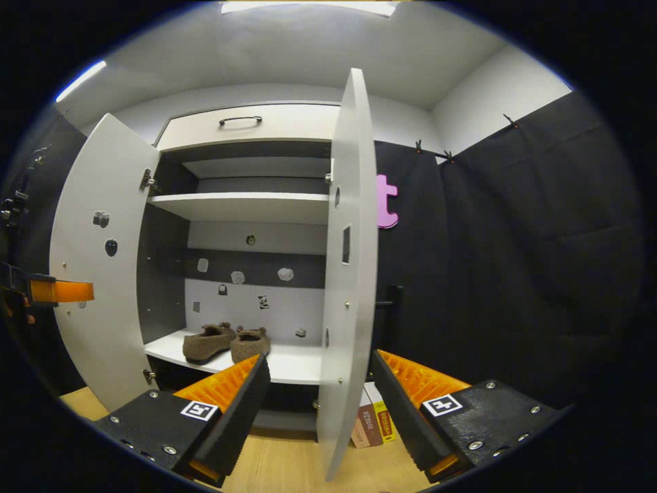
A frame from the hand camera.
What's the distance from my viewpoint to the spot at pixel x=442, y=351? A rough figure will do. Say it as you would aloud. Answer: Seventy-two centimetres
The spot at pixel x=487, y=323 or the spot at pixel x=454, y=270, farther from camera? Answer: The spot at pixel x=454, y=270
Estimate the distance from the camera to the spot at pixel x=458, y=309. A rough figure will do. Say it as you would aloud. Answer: Seventy-six centimetres
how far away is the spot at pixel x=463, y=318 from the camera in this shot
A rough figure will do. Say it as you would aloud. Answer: Seventy-six centimetres
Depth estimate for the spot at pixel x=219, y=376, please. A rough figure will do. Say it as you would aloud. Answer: Ten centimetres
